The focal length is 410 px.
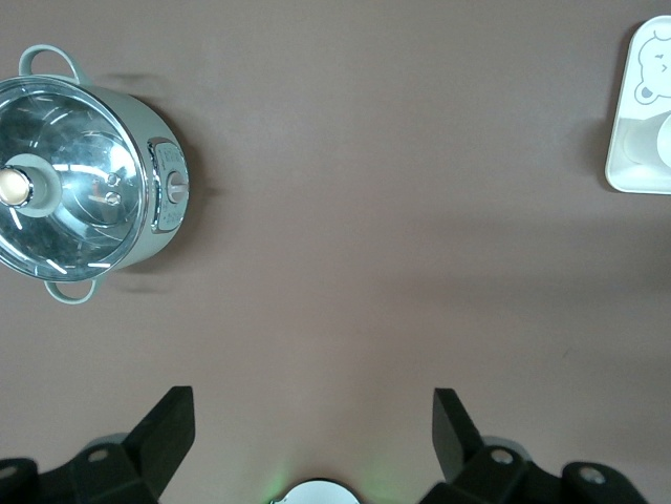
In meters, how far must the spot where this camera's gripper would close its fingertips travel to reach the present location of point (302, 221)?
0.458

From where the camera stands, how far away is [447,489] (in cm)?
8.6

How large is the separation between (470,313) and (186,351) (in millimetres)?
459

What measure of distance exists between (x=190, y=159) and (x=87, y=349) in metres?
0.369

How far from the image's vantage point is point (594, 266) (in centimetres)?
59.4

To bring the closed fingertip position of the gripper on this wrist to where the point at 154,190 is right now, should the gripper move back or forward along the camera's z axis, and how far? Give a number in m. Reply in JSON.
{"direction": "forward", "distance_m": 0.322}

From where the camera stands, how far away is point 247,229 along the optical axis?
0.614 meters

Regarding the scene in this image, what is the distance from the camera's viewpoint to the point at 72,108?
0.494m

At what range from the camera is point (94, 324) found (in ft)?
2.182

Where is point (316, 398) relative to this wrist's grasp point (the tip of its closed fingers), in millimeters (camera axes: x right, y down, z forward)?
(-27, 172, 505)

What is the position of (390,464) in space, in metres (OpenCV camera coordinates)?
(0.088, 0.354, 0.688)

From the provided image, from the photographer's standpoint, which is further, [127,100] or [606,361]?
[606,361]

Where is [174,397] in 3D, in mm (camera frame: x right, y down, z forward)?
(-57, 49, 140)

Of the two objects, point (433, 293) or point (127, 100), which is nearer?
point (127, 100)

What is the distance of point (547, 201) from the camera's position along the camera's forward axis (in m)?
0.578

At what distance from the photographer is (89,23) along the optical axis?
0.563 metres

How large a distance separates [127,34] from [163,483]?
24.74 inches

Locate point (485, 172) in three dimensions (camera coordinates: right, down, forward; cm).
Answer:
(20.9, -11.9, 57.5)

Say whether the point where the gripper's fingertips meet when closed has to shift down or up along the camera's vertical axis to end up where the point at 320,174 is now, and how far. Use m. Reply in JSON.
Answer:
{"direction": "up", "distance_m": 0.180}

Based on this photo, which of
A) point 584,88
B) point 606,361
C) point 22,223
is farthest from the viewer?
point 606,361

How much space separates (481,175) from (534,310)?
22.0 centimetres

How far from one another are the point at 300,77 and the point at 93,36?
0.976 feet

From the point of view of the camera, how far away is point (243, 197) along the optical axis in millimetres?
604

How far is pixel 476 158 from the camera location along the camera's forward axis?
571 millimetres

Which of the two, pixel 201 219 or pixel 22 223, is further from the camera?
pixel 201 219

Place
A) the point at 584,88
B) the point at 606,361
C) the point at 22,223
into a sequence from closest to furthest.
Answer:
the point at 22,223 < the point at 584,88 < the point at 606,361

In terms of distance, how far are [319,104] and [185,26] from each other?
0.697ft
